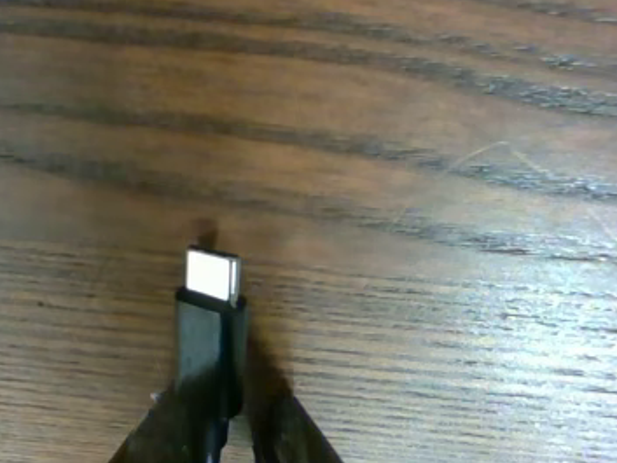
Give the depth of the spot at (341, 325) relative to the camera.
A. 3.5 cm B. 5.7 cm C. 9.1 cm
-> C. 9.1 cm
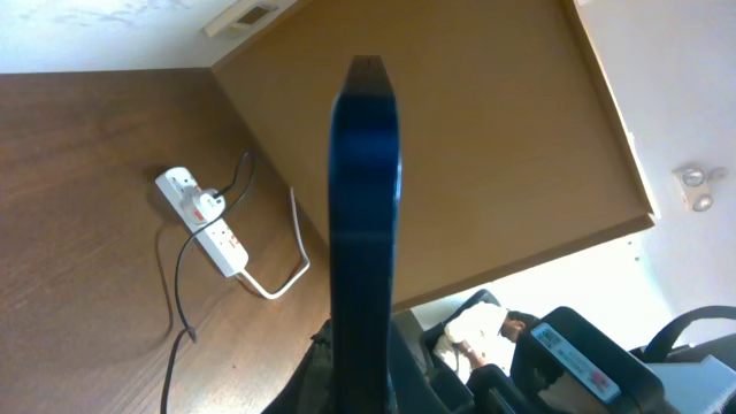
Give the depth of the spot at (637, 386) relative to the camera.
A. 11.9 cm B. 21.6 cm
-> A. 11.9 cm
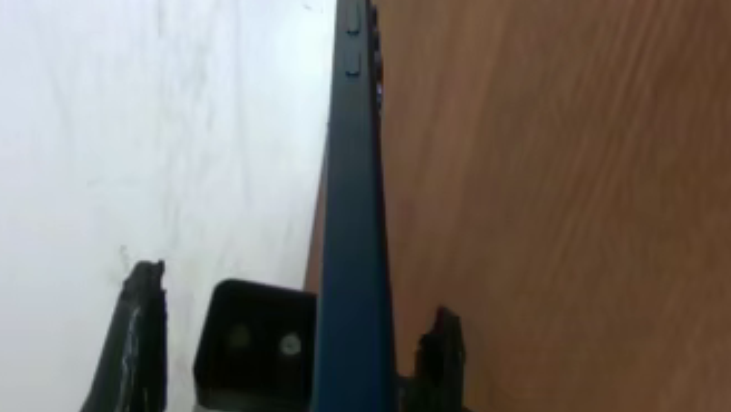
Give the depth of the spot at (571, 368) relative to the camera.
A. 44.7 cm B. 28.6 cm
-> A. 44.7 cm
